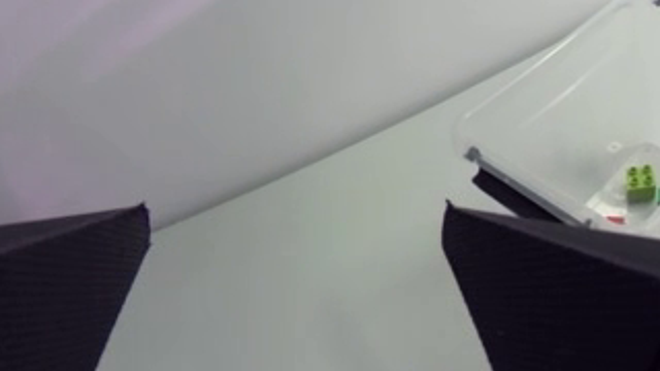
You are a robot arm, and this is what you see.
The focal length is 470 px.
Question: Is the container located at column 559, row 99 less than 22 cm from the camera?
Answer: no

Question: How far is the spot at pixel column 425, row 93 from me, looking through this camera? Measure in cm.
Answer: The spot at pixel column 425, row 93 sits about 71.4 cm away.

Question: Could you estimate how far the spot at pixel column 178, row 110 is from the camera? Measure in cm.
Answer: Roughly 64.6 cm from the viewpoint.

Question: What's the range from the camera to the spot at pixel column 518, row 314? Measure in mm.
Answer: Close to 84 mm.

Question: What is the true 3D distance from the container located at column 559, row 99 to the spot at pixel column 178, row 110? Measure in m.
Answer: 0.505 m

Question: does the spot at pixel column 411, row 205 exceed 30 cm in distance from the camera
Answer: yes

